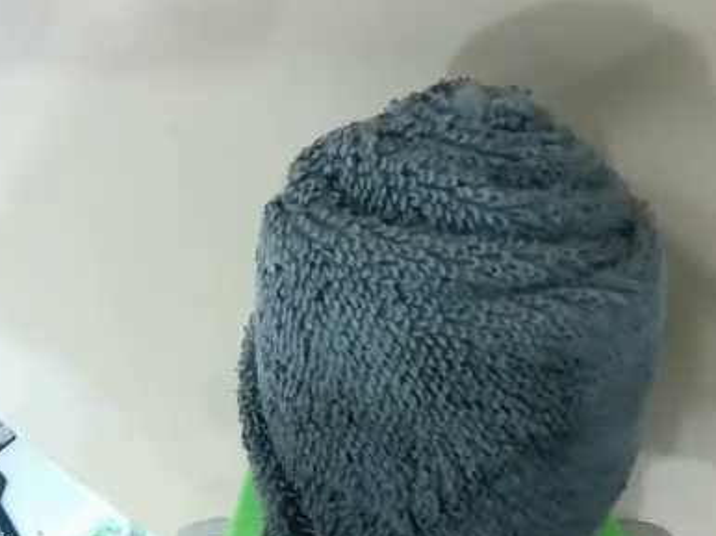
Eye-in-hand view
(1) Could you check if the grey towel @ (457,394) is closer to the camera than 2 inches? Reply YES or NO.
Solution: NO
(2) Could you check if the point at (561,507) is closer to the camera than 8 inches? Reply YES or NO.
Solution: YES
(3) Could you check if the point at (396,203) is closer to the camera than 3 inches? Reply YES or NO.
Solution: NO
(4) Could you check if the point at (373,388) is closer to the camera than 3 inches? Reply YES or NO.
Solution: NO
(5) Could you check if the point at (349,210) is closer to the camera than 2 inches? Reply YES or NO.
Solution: NO
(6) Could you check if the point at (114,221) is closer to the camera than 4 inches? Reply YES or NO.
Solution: NO
